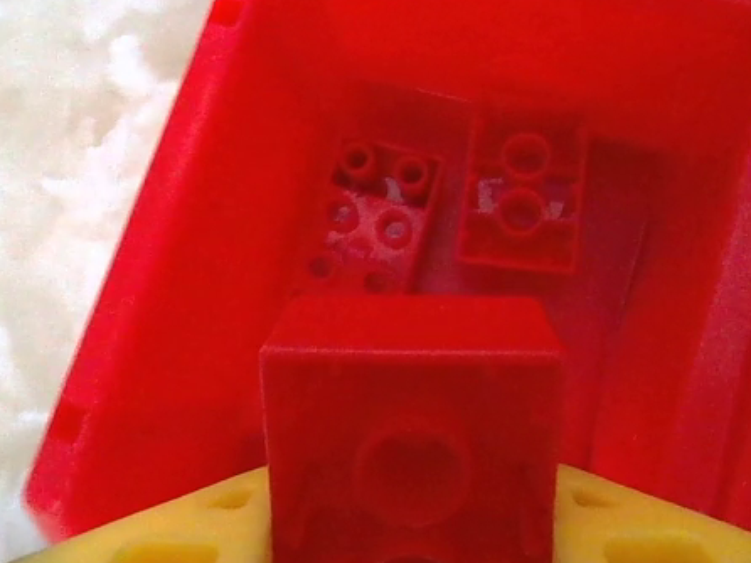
from the camera's view, the end bin at <197, 263> is, relative to the red lego at <413, 481>, on the left.
In distance from the camera, the red lego at <413, 481> compared with the end bin at <197, 263> is closer.
Sliding the end bin at <197, 263> over to the red lego at <413, 481> would move it in the image in this vertical direction: down.
